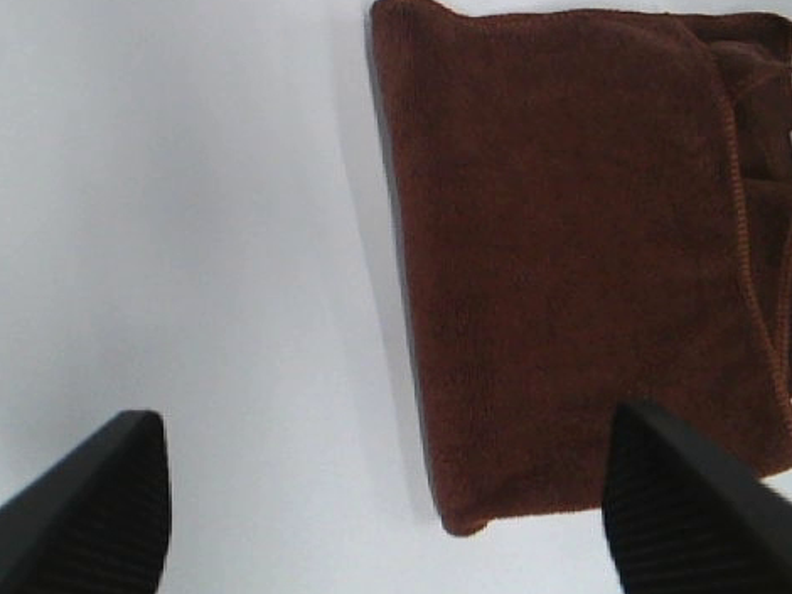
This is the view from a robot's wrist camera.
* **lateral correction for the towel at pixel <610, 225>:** 8.8cm right.
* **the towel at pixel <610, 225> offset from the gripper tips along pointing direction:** 19.2cm.
